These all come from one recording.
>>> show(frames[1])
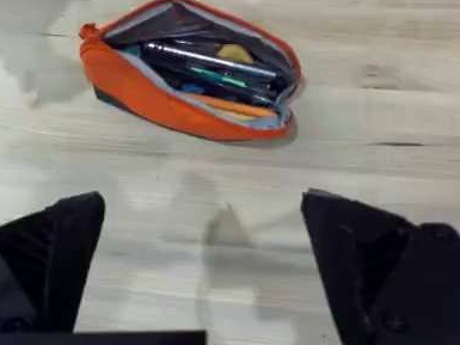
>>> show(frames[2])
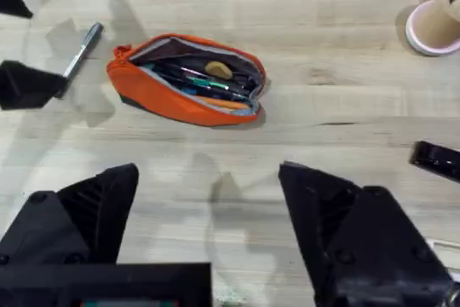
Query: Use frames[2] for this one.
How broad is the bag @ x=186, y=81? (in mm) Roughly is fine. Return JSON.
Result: {"value_mm": 116}
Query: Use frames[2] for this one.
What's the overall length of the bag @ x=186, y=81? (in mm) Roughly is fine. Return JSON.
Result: {"value_mm": 212}
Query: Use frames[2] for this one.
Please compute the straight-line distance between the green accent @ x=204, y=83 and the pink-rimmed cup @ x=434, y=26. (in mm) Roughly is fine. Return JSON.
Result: {"value_mm": 310}
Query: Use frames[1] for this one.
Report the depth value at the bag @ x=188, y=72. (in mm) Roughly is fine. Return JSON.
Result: {"value_mm": 452}
